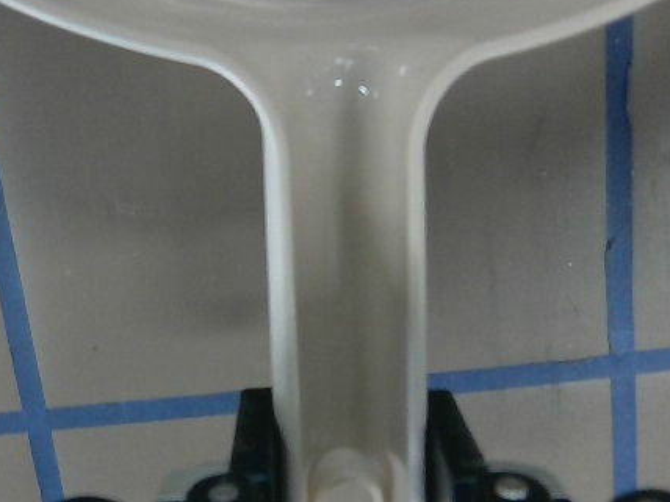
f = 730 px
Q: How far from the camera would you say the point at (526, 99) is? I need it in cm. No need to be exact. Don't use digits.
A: Twenty-seven centimetres
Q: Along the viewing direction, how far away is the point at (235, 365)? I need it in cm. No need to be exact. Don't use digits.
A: Twenty-nine centimetres
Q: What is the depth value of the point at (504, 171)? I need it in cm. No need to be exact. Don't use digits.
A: Twenty-eight centimetres
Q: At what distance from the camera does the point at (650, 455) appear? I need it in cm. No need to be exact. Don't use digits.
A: Thirty centimetres
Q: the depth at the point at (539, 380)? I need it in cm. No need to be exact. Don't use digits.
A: Thirty centimetres
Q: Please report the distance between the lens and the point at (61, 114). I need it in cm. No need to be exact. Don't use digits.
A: Twenty-seven centimetres
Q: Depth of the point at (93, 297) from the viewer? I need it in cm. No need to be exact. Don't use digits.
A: Twenty-eight centimetres
